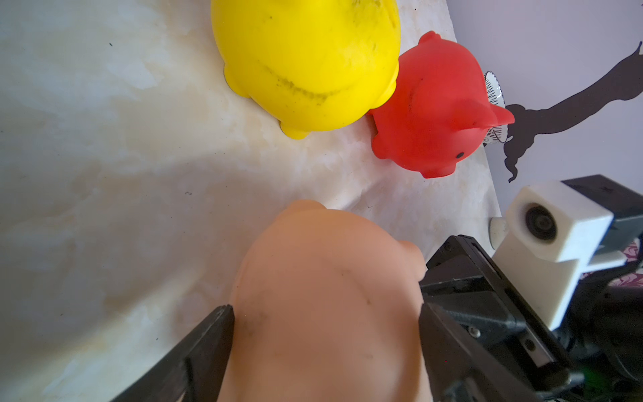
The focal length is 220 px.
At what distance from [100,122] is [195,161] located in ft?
0.151

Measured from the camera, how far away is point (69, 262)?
0.105 m

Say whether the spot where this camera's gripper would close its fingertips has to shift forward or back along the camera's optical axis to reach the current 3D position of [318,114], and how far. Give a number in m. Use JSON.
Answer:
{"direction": "forward", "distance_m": 0.038}

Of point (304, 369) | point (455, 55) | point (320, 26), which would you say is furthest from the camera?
point (455, 55)

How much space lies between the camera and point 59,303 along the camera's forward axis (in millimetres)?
102

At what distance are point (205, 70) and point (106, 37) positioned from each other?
0.048m

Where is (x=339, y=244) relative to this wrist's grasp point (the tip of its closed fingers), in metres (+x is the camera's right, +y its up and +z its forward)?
(0.007, 0.029, 0.005)

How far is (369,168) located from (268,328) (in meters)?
0.193

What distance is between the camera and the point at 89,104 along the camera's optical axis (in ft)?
0.375

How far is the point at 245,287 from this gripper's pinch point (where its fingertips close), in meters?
0.036

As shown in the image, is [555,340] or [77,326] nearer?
[77,326]

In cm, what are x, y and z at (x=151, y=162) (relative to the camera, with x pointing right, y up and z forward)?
(-9.8, 1.6, 12.8)

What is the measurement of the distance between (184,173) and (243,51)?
0.075m

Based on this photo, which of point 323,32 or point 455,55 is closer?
point 323,32

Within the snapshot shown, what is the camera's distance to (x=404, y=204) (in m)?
0.284

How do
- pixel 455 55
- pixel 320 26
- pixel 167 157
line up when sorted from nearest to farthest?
pixel 320 26 → pixel 167 157 → pixel 455 55

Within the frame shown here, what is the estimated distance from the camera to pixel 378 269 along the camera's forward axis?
98 millimetres

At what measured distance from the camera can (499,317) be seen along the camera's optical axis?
138 mm

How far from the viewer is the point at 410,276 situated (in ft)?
0.347

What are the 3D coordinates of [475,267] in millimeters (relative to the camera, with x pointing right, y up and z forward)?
(111, -52, 165)

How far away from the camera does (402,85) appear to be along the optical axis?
0.650ft

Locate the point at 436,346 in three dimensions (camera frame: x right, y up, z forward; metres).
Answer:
(0.041, -0.053, 0.082)

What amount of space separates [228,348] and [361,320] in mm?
56

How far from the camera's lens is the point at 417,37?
353mm

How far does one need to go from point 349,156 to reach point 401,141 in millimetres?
51

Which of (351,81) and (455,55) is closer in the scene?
(351,81)

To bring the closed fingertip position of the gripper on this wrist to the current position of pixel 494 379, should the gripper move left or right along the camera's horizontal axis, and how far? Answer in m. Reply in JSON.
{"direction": "right", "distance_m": 0.044}
